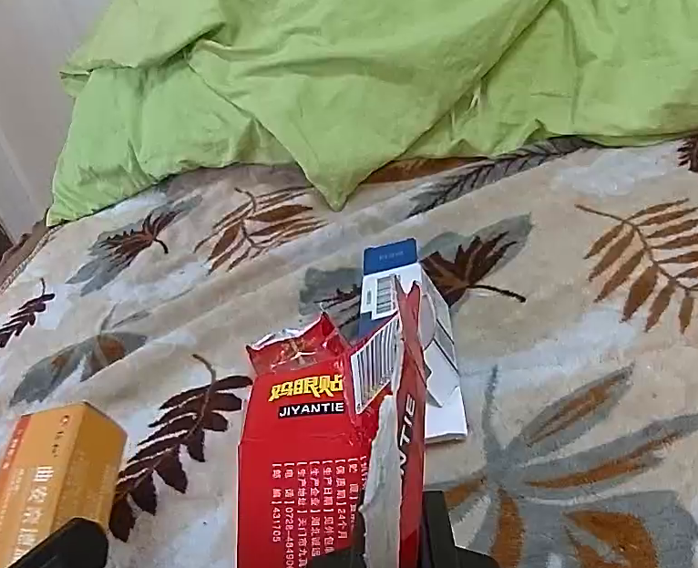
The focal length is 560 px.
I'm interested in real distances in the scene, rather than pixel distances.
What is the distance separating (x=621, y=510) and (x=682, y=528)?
2.7 cm

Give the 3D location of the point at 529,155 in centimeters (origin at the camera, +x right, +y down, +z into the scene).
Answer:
(15.7, -11.7, 46.8)

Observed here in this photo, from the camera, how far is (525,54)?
47.4cm

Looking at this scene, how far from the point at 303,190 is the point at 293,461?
408 mm

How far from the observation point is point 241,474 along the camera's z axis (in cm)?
13.8

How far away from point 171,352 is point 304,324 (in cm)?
9.3

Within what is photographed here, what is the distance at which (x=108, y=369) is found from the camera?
0.359 meters

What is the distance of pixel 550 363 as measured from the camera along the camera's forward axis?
0.266m

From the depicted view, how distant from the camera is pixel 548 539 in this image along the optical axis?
0.191 meters

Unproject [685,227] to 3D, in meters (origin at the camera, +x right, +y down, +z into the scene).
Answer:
(0.222, -0.044, 0.323)

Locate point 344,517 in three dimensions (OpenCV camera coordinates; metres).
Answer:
(-0.001, 0.055, 0.125)

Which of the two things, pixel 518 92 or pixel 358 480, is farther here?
pixel 518 92

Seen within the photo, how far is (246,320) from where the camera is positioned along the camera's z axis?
0.372 m

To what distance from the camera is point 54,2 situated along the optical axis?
2.732 ft

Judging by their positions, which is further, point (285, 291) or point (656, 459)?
point (285, 291)

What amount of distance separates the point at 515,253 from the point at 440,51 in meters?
0.209

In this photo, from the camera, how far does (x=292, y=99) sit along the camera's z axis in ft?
1.584

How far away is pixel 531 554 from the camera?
0.616 feet

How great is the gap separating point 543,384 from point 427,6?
368 millimetres

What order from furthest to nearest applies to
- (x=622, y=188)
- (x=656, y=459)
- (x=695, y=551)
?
(x=622, y=188), (x=656, y=459), (x=695, y=551)

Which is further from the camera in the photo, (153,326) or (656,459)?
(153,326)

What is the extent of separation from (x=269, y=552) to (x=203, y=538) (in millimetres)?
135

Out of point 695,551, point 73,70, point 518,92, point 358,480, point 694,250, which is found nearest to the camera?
point 358,480
